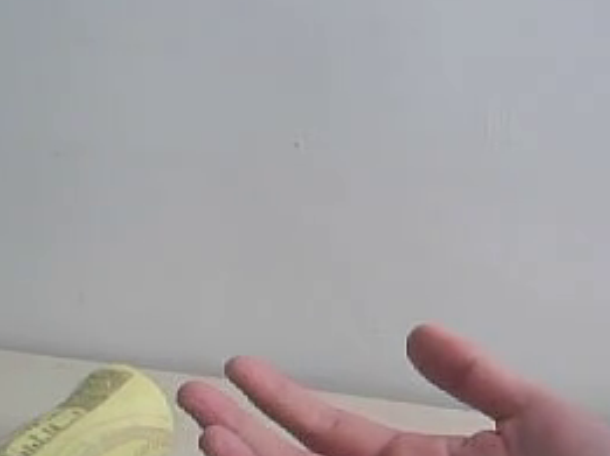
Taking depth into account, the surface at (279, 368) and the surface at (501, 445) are 16.9in apart.
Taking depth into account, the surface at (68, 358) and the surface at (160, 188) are 5.6in apart.
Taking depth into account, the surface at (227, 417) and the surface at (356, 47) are 13.6in apart.
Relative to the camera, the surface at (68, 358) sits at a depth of 31.4in.
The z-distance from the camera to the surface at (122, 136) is 29.2in.
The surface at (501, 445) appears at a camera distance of 13.8in.
